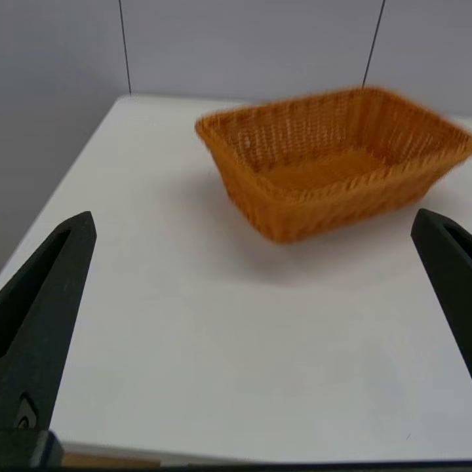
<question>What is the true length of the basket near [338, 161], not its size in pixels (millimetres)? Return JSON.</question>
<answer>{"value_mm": 289}</answer>
